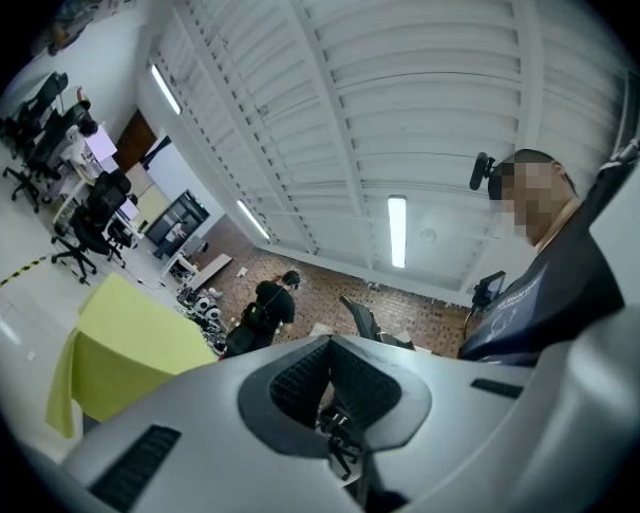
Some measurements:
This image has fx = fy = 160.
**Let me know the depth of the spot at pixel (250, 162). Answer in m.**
Approximately 2.618 m.

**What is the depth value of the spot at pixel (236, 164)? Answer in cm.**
Roughly 287.2 cm.

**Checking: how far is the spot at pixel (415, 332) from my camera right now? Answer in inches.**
Somewhere near 81.4 in.

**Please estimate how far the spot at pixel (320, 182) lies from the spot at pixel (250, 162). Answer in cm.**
It comes to 149.7 cm.

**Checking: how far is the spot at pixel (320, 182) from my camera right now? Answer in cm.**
226.8 cm.

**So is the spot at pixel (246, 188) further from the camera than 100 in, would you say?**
yep

